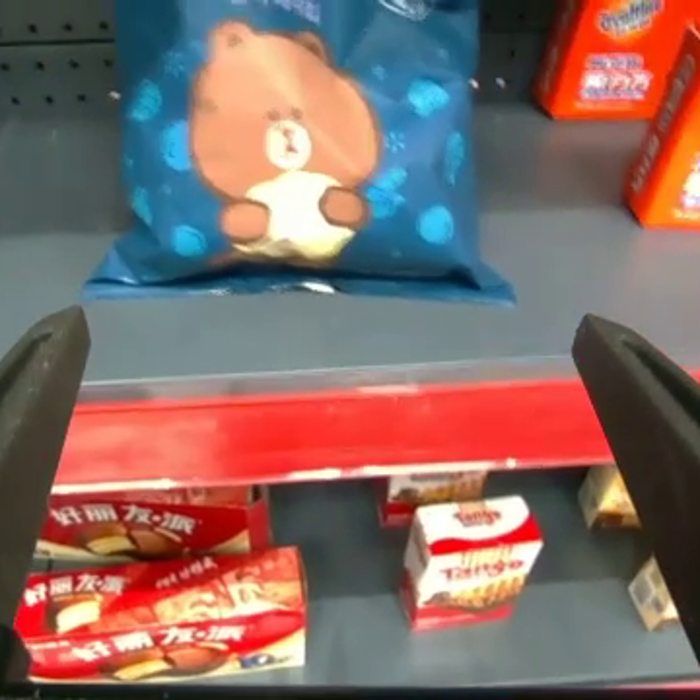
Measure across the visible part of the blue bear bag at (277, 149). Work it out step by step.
True size ≈ 15.5 cm
Edges: (122, 148), (470, 151)
Size in the image = sqrt((470 - 122)^2 + (151 - 148)^2) = 348 px
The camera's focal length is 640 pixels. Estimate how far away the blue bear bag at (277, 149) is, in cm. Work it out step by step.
Distance = focal length * true size / size in the image = 640 * 15.5 / 348 = 28.5 cm
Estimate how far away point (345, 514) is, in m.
0.66
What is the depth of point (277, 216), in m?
0.27
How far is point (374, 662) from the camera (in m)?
0.56
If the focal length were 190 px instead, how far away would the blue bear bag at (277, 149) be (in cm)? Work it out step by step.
Distance = focal length * true size / size in the image = 190 * 15.5 / 348 = 8.5 cm
